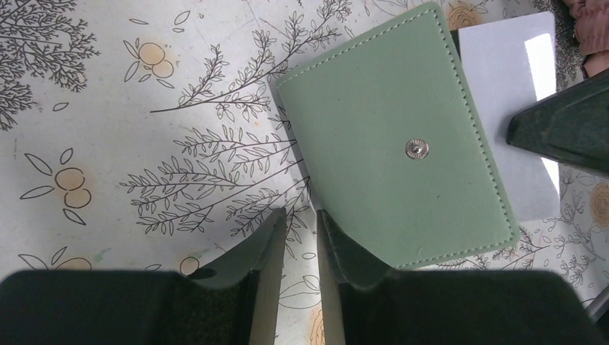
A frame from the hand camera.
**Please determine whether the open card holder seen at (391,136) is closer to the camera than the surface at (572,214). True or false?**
true

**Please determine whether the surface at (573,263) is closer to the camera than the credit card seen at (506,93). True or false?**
false

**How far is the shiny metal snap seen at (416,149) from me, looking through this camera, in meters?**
Roughly 0.124 meters.

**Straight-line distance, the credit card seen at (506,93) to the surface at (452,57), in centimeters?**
Close to 3.3 centimeters.

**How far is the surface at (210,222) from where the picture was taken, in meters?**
Close to 0.139 meters.

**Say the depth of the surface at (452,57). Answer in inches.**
Its depth is about 4.5 inches.

